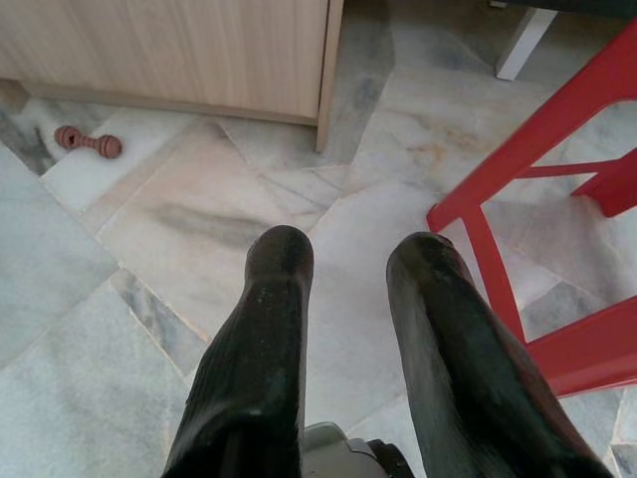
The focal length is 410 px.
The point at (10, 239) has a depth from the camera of 63.7 cm.
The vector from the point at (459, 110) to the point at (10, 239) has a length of 84.5 cm.
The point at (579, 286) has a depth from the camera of 69.0 cm.
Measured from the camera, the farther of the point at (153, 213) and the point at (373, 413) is the point at (153, 213).
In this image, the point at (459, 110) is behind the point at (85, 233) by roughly 18.6 cm.
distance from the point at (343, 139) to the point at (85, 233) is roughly 47.6 cm
